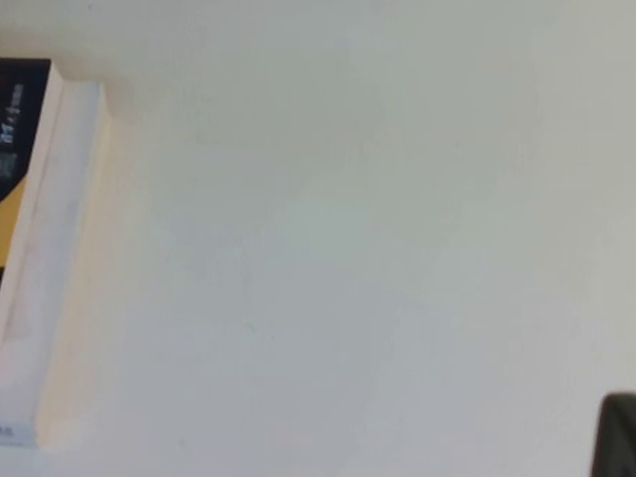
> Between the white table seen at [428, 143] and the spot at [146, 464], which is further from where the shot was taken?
The white table seen at [428, 143]
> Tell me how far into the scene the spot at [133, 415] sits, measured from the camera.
About 428 mm
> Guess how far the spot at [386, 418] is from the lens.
About 429 mm
